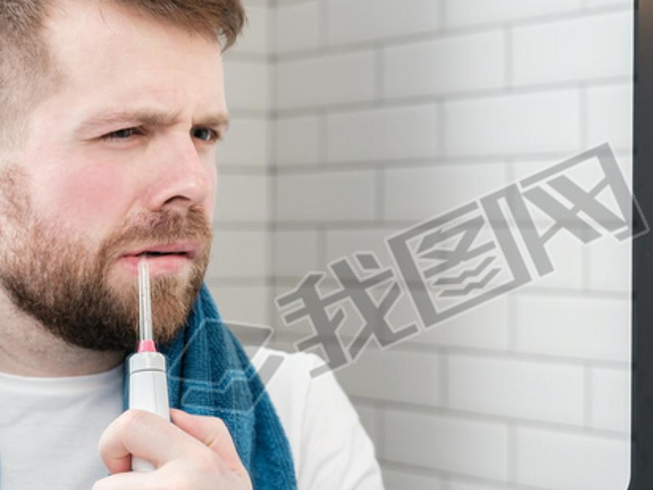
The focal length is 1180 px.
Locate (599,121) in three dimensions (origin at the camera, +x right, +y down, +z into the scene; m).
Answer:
(0.19, -0.09, 0.80)

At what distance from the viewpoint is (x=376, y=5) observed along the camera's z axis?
72cm

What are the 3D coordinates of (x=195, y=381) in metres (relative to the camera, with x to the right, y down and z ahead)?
(-0.07, 0.08, 0.67)

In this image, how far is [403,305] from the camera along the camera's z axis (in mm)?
741

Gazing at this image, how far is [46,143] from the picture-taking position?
62 centimetres

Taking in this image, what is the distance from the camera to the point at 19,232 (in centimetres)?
62

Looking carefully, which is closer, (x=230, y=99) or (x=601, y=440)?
(x=230, y=99)

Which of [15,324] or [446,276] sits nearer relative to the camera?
[15,324]

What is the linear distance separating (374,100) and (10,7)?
22cm

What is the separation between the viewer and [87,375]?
64cm

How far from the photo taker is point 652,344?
81 cm

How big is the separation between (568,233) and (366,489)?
0.22 meters

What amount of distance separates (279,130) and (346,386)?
160 millimetres

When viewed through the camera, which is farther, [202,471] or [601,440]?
[601,440]

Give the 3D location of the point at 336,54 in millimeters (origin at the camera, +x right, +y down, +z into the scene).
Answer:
(6, -112, 701)

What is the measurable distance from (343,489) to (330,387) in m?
0.06

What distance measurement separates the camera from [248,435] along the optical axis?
0.68 metres

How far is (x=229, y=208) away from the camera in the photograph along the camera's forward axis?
669mm

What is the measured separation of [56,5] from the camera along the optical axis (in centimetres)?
62

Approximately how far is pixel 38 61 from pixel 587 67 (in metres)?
0.37
